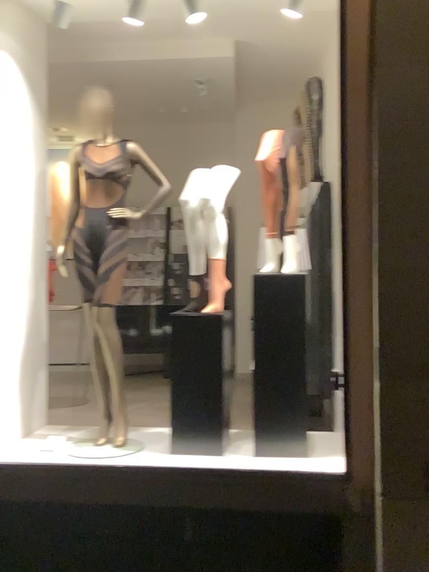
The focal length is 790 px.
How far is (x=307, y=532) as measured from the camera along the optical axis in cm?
388

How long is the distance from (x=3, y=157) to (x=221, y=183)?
115cm

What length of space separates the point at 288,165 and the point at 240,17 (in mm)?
1027

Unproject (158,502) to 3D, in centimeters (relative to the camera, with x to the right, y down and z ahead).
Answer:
(-26, 103, 384)

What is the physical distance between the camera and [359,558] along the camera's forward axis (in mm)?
3614

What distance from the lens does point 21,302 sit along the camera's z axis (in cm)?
432

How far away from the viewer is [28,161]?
4.43 meters

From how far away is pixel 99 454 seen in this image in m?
3.91

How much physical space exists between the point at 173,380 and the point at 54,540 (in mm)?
937

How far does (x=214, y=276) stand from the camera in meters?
4.06

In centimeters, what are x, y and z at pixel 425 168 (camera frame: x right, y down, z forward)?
(93, -52, 343)

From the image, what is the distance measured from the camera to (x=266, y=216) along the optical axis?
4092mm

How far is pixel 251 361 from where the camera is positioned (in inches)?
154

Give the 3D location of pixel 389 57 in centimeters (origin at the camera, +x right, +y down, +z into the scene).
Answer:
(78, -102, 346)

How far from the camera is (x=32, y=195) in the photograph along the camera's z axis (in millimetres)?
4494
